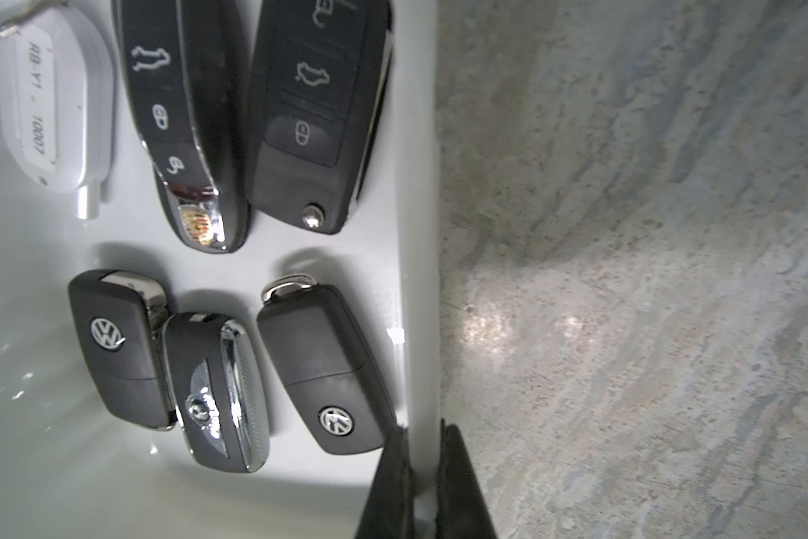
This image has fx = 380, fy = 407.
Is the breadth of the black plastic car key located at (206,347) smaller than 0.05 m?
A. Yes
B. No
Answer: A. Yes
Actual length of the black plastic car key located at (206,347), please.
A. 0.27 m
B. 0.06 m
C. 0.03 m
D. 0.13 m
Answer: B. 0.06 m
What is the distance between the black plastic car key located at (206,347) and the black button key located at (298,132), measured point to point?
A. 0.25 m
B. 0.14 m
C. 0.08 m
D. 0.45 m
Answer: C. 0.08 m
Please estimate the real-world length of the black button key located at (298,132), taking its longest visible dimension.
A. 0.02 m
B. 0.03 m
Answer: A. 0.02 m
